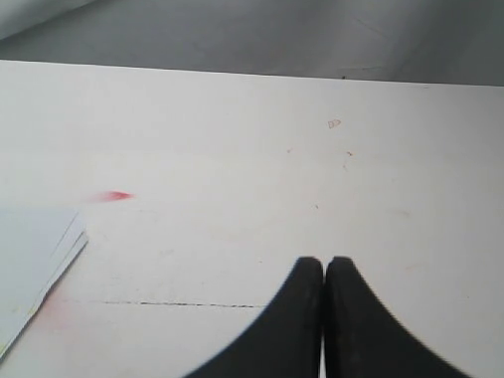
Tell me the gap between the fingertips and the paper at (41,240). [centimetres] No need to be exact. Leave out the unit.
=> 33
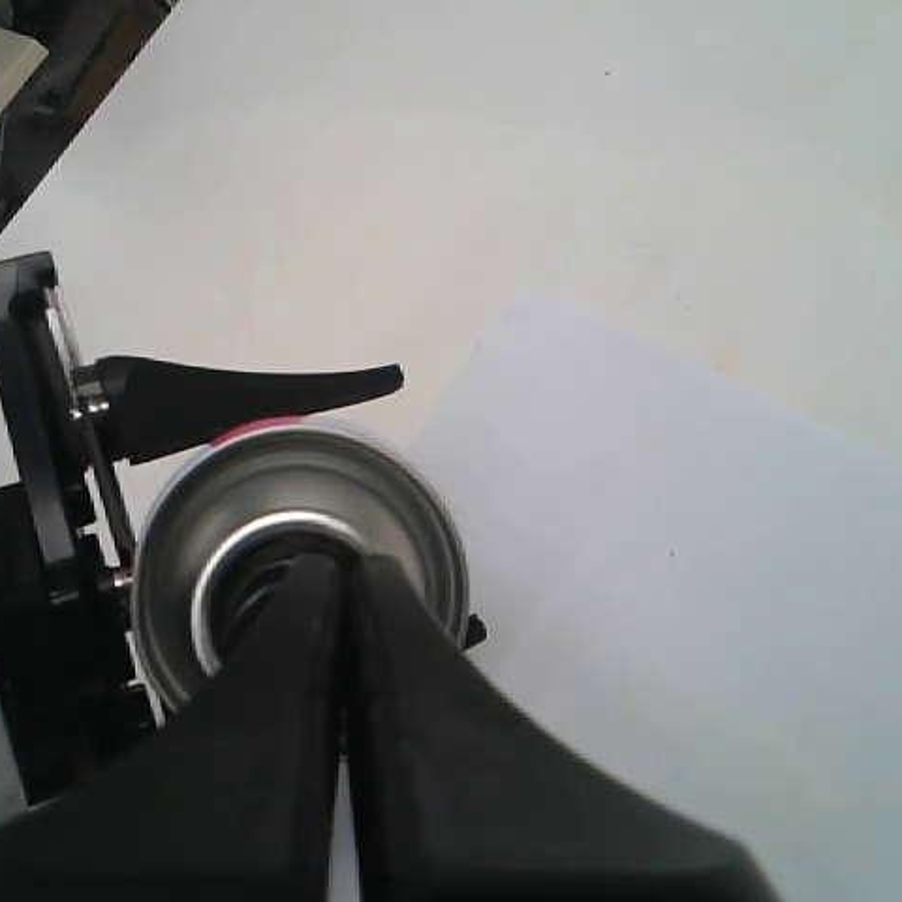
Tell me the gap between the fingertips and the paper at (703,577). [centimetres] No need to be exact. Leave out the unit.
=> 18
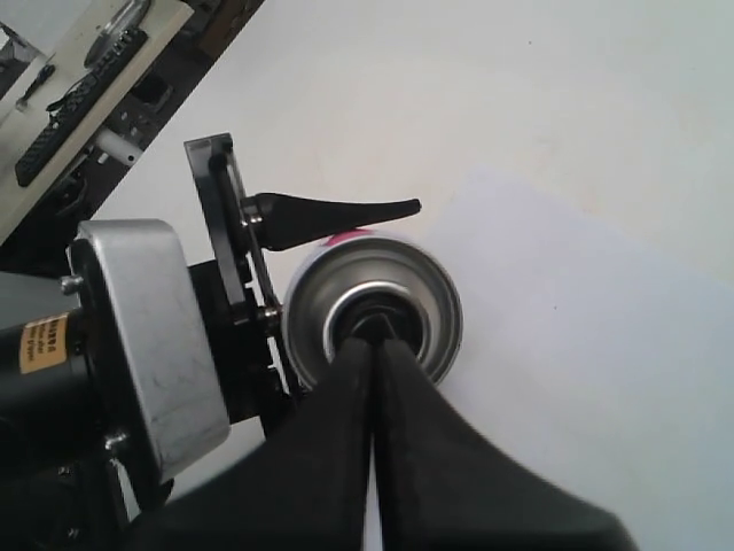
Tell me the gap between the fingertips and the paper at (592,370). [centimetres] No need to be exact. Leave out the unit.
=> 19
